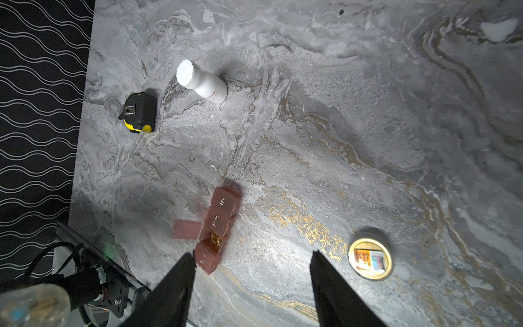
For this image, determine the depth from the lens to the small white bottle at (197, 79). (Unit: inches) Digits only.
9.3
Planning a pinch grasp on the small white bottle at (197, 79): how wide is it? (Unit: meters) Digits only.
0.030
